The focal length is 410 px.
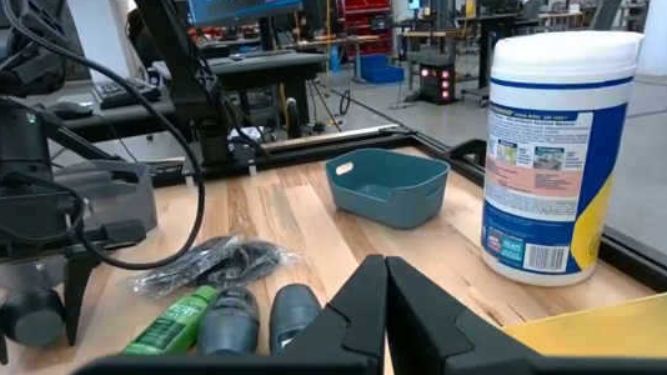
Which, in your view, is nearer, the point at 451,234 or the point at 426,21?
the point at 451,234

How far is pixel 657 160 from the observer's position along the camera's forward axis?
112.85 inches

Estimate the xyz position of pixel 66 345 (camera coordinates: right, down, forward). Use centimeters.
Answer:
(-23.2, 13.7, 35.1)

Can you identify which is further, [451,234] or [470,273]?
[451,234]

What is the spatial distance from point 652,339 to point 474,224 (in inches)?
9.80

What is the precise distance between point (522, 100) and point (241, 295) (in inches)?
10.99

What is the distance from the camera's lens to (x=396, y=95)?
5607mm

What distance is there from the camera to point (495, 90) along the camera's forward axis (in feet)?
1.13

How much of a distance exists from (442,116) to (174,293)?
449.3 centimetres

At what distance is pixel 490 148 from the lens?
364 millimetres

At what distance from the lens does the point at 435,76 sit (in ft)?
17.09

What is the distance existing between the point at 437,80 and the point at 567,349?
5.31 metres

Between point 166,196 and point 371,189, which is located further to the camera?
point 166,196

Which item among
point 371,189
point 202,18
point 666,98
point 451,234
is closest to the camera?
point 451,234

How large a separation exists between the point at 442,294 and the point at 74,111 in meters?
1.17

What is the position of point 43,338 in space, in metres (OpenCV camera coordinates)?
(-0.236, 0.123, 0.330)

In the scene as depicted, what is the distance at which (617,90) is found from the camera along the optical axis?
0.29 meters

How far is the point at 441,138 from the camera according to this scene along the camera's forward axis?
3864mm

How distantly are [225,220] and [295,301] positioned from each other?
275 mm

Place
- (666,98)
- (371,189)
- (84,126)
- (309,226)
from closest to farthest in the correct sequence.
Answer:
(309,226), (371,189), (84,126), (666,98)

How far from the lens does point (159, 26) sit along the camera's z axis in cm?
57.5

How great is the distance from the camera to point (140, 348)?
30.0 cm

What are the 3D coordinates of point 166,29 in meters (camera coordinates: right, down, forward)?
(-0.231, -0.219, 0.578)
